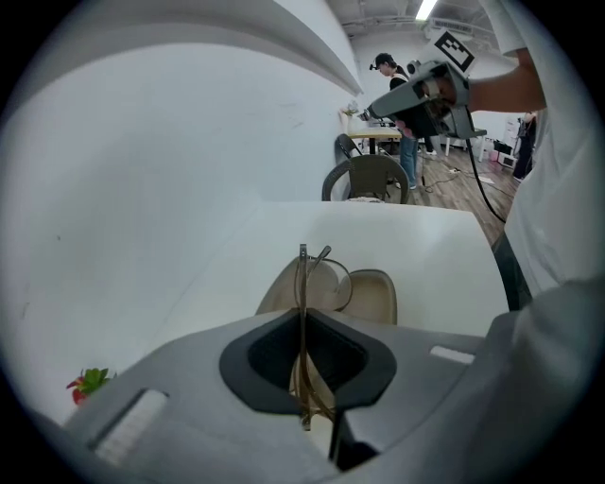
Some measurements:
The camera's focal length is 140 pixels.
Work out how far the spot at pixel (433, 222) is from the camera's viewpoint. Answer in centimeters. 23.3 centimeters
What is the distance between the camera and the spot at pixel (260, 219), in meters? 0.409 meters
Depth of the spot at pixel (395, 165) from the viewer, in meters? 0.752 meters
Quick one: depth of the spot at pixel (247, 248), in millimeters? 336 millimeters
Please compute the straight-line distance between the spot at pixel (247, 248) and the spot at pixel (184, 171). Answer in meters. 0.239 meters
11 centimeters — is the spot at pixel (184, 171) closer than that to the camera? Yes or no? No
